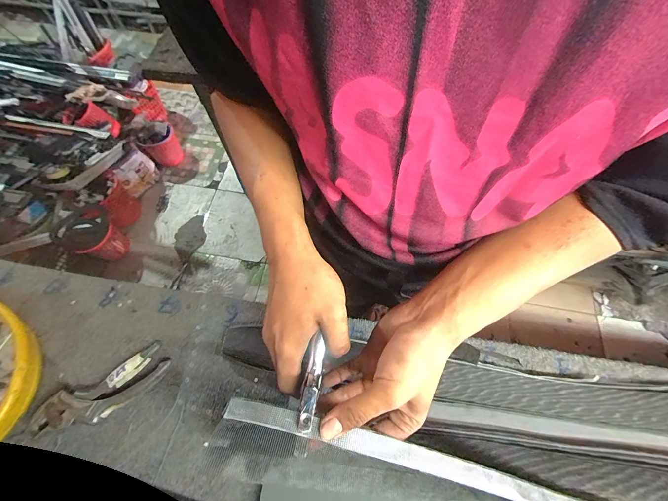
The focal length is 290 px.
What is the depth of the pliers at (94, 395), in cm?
39.8
